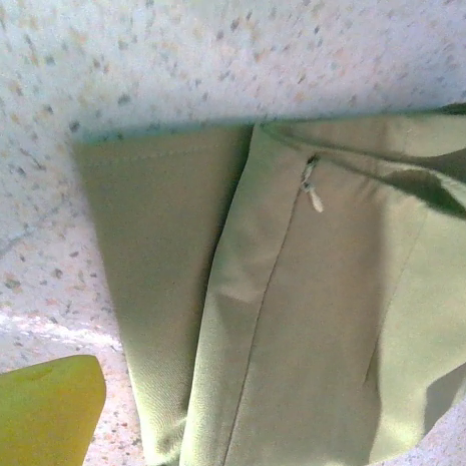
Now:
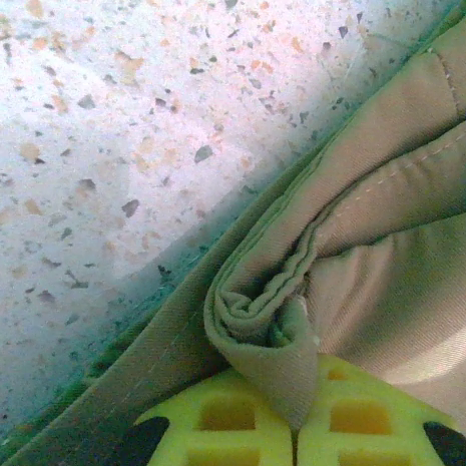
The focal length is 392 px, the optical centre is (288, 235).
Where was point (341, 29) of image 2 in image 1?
[233, 24]
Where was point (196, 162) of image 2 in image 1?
[119, 104]
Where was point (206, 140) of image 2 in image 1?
[127, 91]
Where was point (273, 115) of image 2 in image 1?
[175, 79]
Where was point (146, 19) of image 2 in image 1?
[90, 10]
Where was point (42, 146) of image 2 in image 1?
[21, 84]
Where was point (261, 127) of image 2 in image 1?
[165, 86]
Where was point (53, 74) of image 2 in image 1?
[29, 41]
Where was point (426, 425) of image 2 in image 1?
on the gripper
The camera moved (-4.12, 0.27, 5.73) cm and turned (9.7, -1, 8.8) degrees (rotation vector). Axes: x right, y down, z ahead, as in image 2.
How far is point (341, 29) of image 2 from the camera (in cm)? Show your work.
Same point in image 1: (233, 24)
Lens distortion: small
Without the rotation = (233, 24) rotated by (-9.7, 1, -8.8) degrees = (219, 113)
Disparity in x = 219 − 341 = -122 px
Pixels from centre = 219 − 288 = -69 px
Depth = (focal length × move right − pixels from centre × move ahead) ÷ disparity = (392 × (-4.12) − (-69) × 5.73) ÷ (-122) = (-1615.04 − (-395.37)) ÷ (-122) = -1219.67 ÷ (-122) = 10.0 cm
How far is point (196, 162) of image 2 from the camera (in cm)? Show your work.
Same point in image 1: (119, 104)
Lens distortion: small
Without the rotation = (119, 104) rotated by (-9.7, 1, -8.8) degrees = (120, 200)
Disparity in x = 120 − 196 = -76 px
Pixels from centre = 120 − 288 = -168 px
Depth = (focal length × move right − pixels from centre × move ahead) ÷ disparity = (392 × (-4.12) − (-168) × 5.73) ÷ (-76) = (-1615.04 − (-962.64)) ÷ (-76) = -652.4 ÷ (-76) = 8.6 cm
